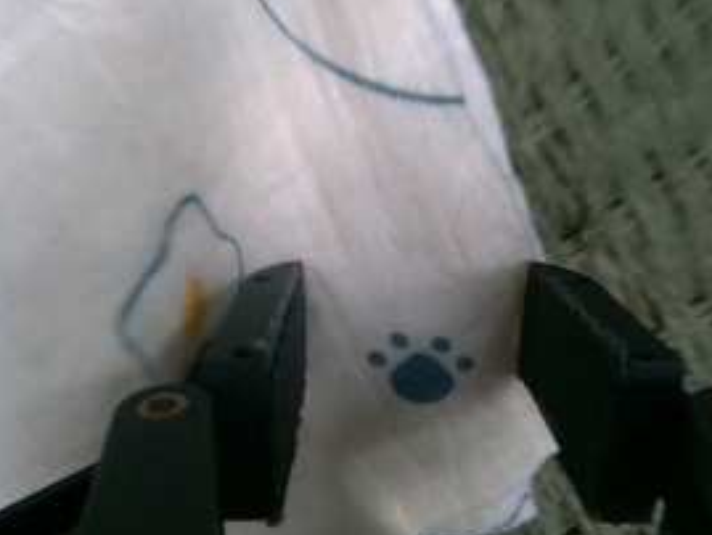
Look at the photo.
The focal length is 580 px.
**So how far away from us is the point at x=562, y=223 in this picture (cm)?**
11.9 cm.

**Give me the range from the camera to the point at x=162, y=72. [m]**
0.096 m.

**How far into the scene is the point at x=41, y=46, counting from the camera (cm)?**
9.4 cm.

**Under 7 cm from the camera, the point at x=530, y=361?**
Nope.

